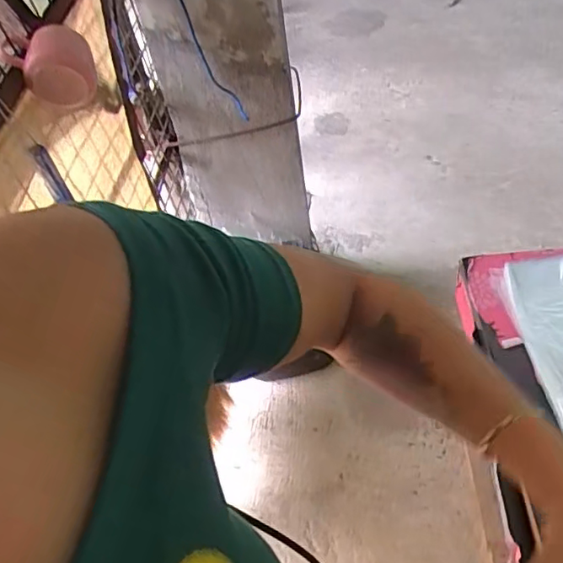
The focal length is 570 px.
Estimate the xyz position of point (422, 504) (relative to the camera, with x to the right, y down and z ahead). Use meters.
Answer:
(0.364, 0.571, 1.443)

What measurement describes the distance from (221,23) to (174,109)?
256mm

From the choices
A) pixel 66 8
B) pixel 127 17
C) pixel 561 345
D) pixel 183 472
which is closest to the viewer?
pixel 183 472

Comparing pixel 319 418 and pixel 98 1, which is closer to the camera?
pixel 98 1

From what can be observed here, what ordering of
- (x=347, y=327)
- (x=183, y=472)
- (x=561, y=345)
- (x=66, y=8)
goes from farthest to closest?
(x=66, y=8), (x=561, y=345), (x=347, y=327), (x=183, y=472)

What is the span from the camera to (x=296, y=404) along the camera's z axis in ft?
5.68

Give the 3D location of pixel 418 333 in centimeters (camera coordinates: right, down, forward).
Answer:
(9.2, 3.5, 37.6)

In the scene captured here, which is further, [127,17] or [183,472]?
[127,17]

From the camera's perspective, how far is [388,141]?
8.924 feet

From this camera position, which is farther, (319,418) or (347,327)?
(319,418)

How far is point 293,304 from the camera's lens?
349 millimetres

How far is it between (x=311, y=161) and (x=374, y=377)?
220.2 centimetres

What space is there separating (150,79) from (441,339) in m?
1.22

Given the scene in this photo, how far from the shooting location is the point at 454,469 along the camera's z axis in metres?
1.49

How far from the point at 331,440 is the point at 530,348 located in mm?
1072

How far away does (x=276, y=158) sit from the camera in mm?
1492

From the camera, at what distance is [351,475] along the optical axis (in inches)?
60.68

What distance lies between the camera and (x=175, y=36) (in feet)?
4.17

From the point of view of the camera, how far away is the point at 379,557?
1.39 meters

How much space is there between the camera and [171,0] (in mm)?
1196

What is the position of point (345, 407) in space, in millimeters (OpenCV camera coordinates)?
(194, 372, 1687)

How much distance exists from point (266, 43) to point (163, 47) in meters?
0.23

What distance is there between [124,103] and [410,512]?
3.842 feet
